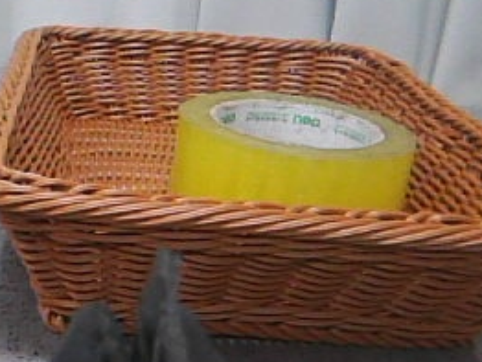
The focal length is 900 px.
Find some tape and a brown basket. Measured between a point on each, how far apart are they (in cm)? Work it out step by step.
Tape: pixel (249, 144), depth: about 38.4 cm
Brown basket: pixel (70, 153), depth: about 53.2 cm
Gap in the image plane: about 8.8 cm
Depth gap = 53.2 - 38.4 = 14.8 cm
Distance = sqrt(gap in the image plane^2 + depth gap^2) = sqrt(8.8^2 + 14.8^2) = 17.2 cm
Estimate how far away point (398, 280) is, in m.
0.322
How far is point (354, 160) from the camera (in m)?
0.379
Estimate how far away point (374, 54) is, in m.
0.597
